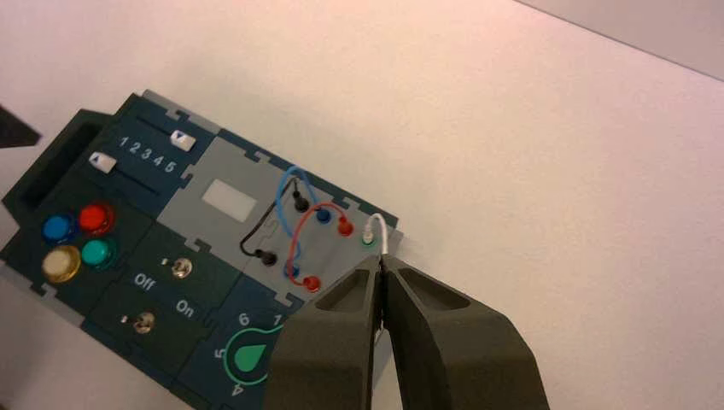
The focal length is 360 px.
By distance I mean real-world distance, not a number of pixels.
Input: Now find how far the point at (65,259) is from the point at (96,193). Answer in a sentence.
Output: That's roughly 0.065 m.
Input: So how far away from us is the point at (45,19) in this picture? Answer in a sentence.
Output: I'd say 0.511 m.
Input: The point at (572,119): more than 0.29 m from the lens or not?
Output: yes
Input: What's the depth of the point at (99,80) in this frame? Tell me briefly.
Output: About 0.479 m from the camera.
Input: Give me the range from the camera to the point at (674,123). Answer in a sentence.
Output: It's about 0.430 m away.
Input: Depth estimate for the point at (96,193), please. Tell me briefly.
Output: Depth: 0.343 m.
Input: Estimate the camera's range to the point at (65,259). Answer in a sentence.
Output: The point at (65,259) sits about 0.318 m away.
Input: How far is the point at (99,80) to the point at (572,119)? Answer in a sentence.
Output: I get 0.608 m.
